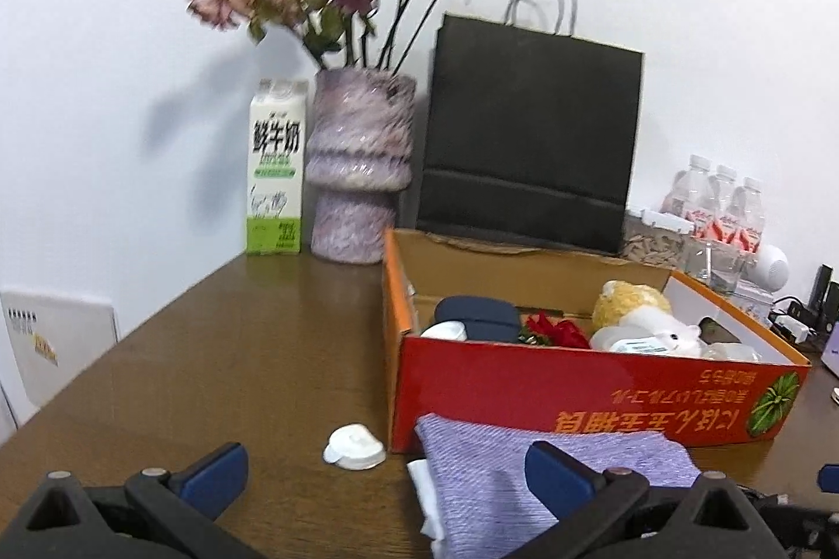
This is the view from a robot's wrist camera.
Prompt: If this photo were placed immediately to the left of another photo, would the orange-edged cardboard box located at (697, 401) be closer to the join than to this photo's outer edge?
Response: yes

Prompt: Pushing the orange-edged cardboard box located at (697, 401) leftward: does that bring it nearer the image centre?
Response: yes

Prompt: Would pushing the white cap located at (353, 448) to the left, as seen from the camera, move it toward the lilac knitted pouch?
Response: no

